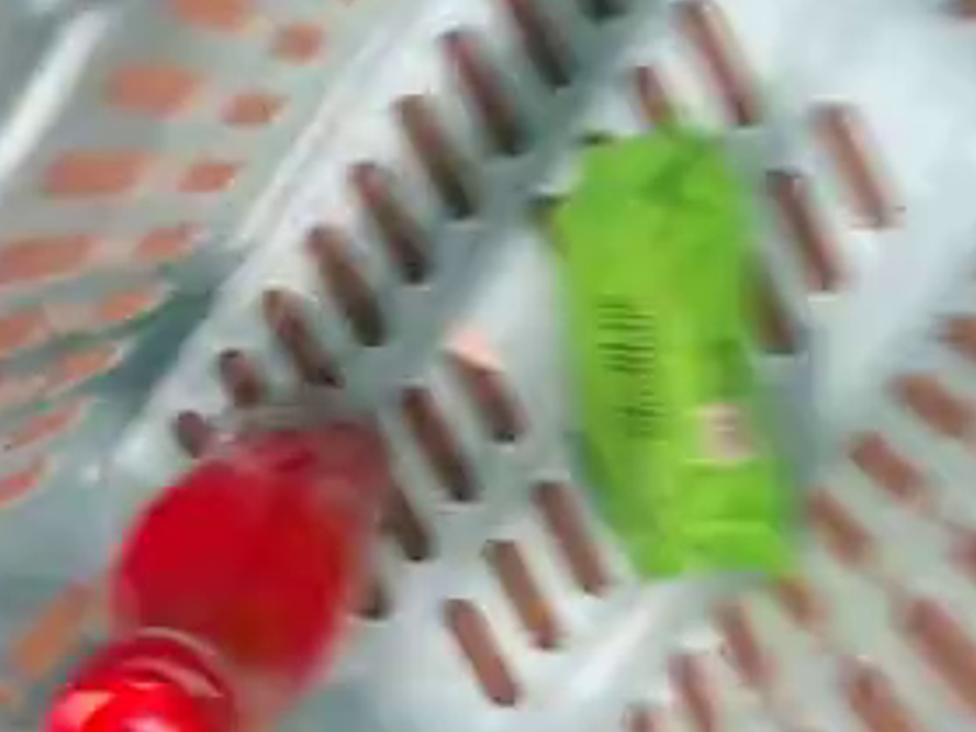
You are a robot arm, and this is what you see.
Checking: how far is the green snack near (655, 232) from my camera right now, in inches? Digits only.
12.8
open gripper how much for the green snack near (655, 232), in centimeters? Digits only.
4.5
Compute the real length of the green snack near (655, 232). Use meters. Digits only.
0.113
